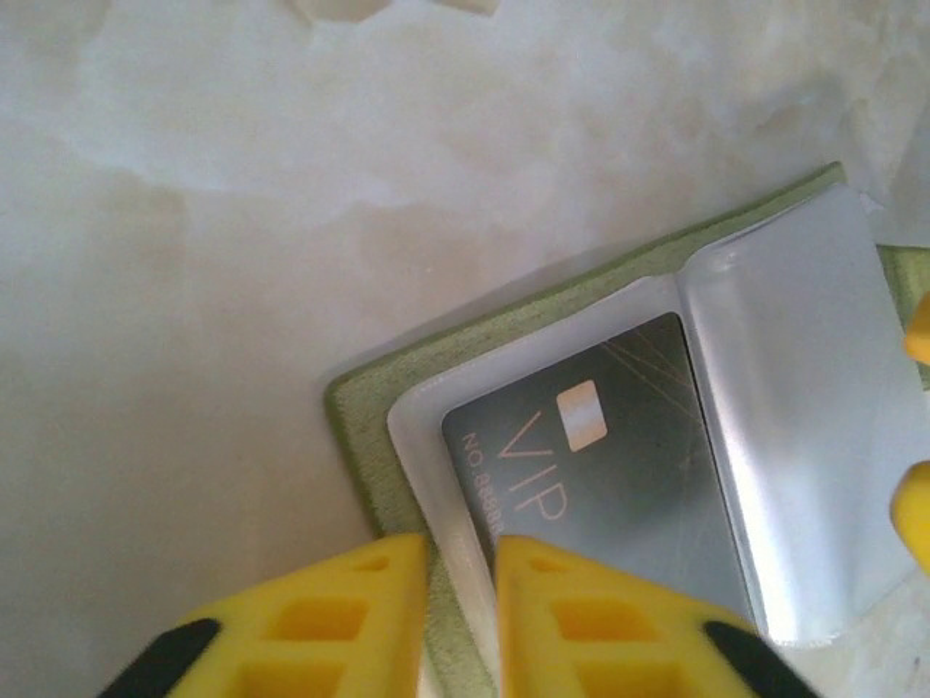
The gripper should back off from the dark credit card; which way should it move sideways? left
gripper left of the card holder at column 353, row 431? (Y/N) N
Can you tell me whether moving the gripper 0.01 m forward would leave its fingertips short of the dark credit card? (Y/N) Y
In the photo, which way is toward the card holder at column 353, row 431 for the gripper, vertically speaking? up
